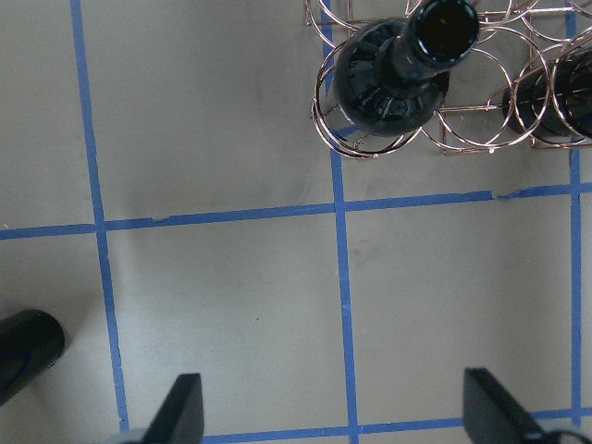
Viewed through the wrist-mounted camera, the bottle located at 395,62 is displaced vertically from the gripper's boresight by 13 cm up.
Only counting the approach direction, the bottle located at 395,62 is forward of the fingertip plane by 6 cm.
To be in line with the bottle located at 395,62, the fingertips should slide 4 cm to the right.
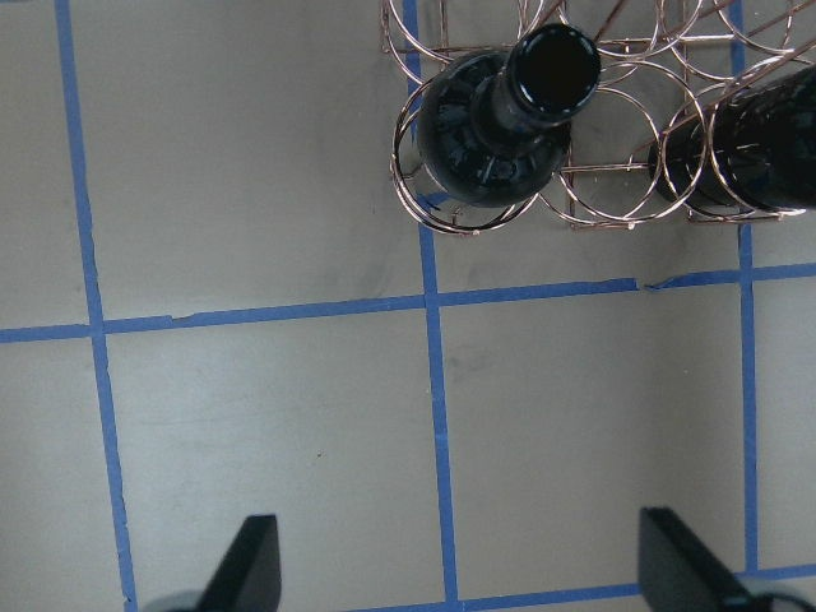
Viewed through the wrist-mounted camera, the bottle located at 497,111 is displaced vertically from the gripper's boresight by 12 cm up.
Only counting the approach direction, the bottle located at 497,111 is forward of the fingertip plane by 6 cm.
To be in line with the bottle located at 497,111, the fingertips should slide 2 cm to the right.
